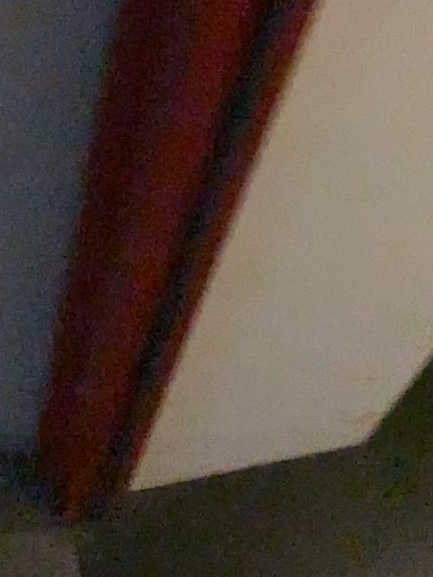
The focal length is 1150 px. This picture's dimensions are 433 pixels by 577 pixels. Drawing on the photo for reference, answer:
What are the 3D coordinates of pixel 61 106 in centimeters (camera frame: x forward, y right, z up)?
(80, -11, 13)

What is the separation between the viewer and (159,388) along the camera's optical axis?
1027mm

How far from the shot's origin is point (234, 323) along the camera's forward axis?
39.5 inches

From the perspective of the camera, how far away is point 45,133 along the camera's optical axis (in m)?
0.83

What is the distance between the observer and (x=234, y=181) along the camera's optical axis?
2.49 feet

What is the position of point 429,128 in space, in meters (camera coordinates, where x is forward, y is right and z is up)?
(0.80, 0.15, 0.11)

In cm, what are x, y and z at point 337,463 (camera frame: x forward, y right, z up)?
(138, 14, -20)

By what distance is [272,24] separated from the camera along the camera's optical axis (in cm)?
64

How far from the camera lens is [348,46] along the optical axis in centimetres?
70

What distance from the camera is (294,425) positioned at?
1.29 meters

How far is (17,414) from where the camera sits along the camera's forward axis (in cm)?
124

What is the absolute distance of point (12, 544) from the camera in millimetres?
1256
